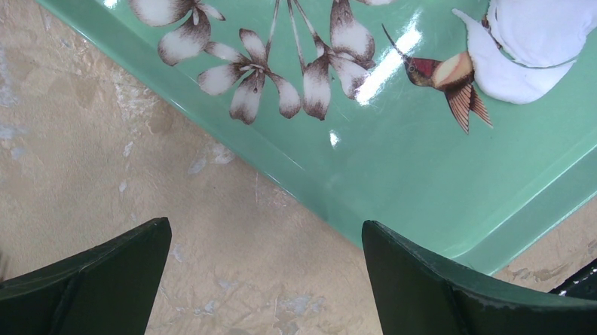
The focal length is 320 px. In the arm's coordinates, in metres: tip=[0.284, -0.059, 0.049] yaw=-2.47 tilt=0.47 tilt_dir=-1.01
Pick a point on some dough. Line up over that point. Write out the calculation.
Dough: at (534, 43)
Going straight down, the gripper lands at: (263, 191)
Error right in the image: about 0.138 m
Error up in the image: about 0.082 m
Image right, in the arm's axes = (cos(yaw), sin(yaw)) = (cos(-2.47), sin(-2.47)) = (-0.783, -0.622)
Image up, in the arm's axes = (-sin(yaw), cos(yaw)) = (0.622, -0.783)
Move = error right * image right + error up * image up = 0.138 * (-0.783, -0.622) + 0.082 * (0.622, -0.783) = (-0.057, -0.150) m
New position = tip + move = (0.284, -0.059) + (-0.057, -0.150) = (0.227, -0.209) m
Length of the move = sqrt((-0.057)^2 + (-0.150)^2) = 0.160 m
Already lined up (within 0.02 m)? 0.160 >= 0.02, so no
